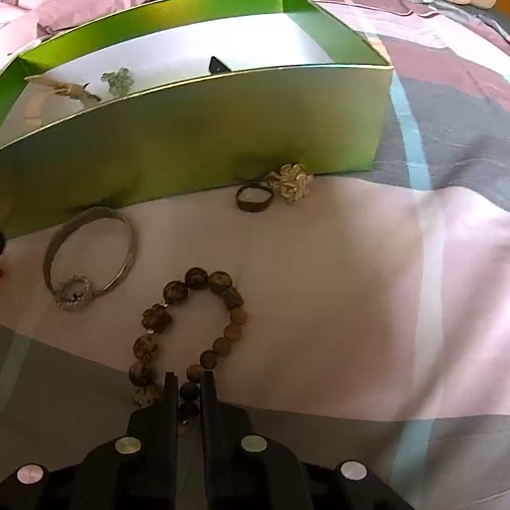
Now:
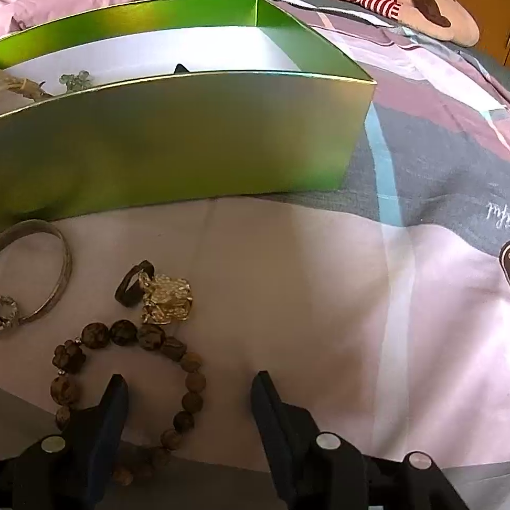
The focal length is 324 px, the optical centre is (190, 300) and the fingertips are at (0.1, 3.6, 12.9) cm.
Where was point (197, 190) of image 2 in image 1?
[242, 174]
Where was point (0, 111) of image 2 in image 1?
[53, 116]
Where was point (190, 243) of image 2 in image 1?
[241, 219]
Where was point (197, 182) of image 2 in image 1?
[241, 168]
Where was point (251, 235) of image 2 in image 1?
[294, 208]
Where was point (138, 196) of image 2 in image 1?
[193, 183]
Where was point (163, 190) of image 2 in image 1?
[213, 176]
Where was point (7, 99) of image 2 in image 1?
[56, 103]
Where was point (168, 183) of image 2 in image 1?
[217, 170]
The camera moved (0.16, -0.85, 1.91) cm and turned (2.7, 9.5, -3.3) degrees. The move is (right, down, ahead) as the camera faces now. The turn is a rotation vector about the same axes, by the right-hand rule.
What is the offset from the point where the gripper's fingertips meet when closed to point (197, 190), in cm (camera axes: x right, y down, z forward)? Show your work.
Match in image 1: (242, 174)
Lens distortion: small
Without the rotation = (242, 174) rotated by (-2.7, -9.5, 3.3) degrees = (194, 194)
Disparity in y = 194 - 190 = 4 px, too small to triangulate
Depth: about 15.3 cm
Right of the camera: about 0.3 cm
Down from the camera: about -5.4 cm
Offset = (right, down, depth) - fingertips = (0.3, -5.4, 15.3) - (0.1, 3.6, 12.9) = (0.2, -9.0, 2.4) cm
Would the fingertips close on that exact spot? no
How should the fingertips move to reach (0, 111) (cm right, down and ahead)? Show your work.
Match in image 1: (53, 116)
Lens distortion: too large to triangulate
Depth: about 14.6 cm
Right of the camera: about -11.5 cm
Down from the camera: about -11.5 cm
Offset = (right, down, depth) - fingertips = (-11.5, -11.5, 14.6) - (0.1, 3.6, 12.9) = (-11.6, -15.1, 1.7) cm
Would the fingertips close on that exact spot? no
